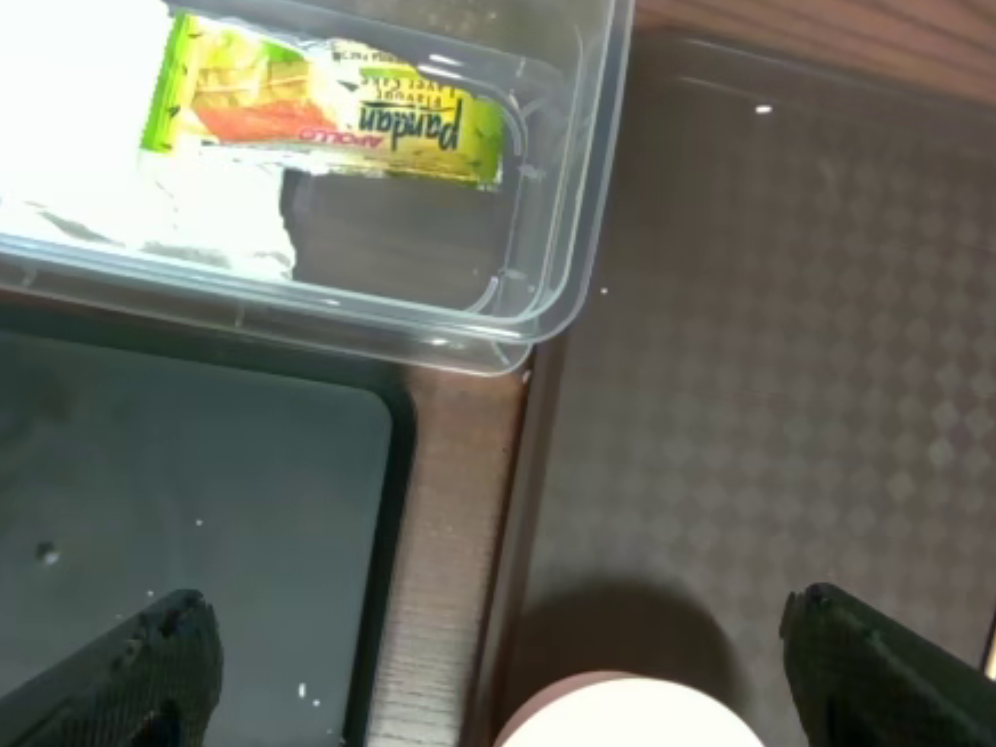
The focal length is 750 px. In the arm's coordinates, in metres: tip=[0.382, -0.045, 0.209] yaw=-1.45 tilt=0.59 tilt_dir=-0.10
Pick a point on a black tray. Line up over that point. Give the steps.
Black tray: pixel (798, 382)
Spot straight below the gripper: (419, 504)
Offset right in the image ≈ 0.169 m
Offset up in the image ≈ 0.053 m
Image right, in the arm's axes = (cos(yaw), sin(yaw)) = (cos(-1.45), sin(-1.45)) = (0.121, -0.993)
Image up, in the arm's axes = (-sin(yaw), cos(yaw)) = (0.993, 0.121)
Move = offset right × image right + offset up × image up = 0.169 × (0.121, -0.993) + 0.053 × (0.993, 0.121) = (0.073, -0.161) m
Goal = tip + move = (0.382, -0.045) + (0.073, -0.161) = (0.455, -0.206) m
Distance to move = √(0.073² + (-0.161)²) = 0.177 m
Lined up to begin with (within 0.02 m)? 0.177 ≥ 0.02, so no
